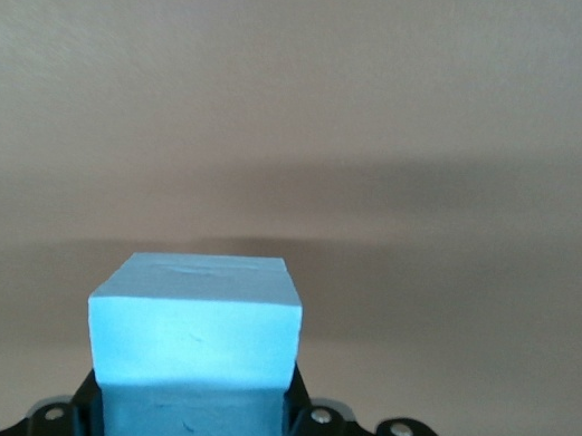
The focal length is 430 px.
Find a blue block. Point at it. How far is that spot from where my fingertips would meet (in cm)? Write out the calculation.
Where the fingertips would meet: pixel (201, 375), depth ≈ 16.4 cm
Blue block: pixel (196, 332), depth ≈ 12.1 cm
Forward = object depth - fingertip depth = 12.1 - 16.4 = -4.3 cm
Right of the fingertips ≈ 0.1 cm
Down from the fingertips ≈ -2.8 cm
Distance = sqrt(forward^2 + right^2 + down^2) = sqrt((-4.3)^2 + 0.1^2 + (-2.8)^2) = 5.1 cm
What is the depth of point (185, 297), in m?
0.121
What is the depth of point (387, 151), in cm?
23.7
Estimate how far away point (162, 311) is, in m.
0.119
